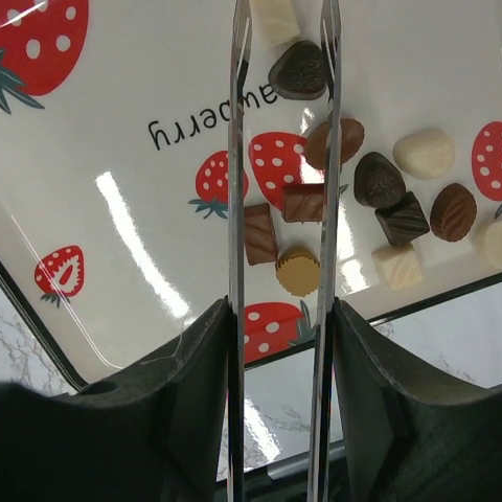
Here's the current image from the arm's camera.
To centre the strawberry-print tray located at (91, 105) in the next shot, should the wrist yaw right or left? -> left
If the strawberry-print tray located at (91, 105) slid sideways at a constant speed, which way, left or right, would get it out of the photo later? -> right
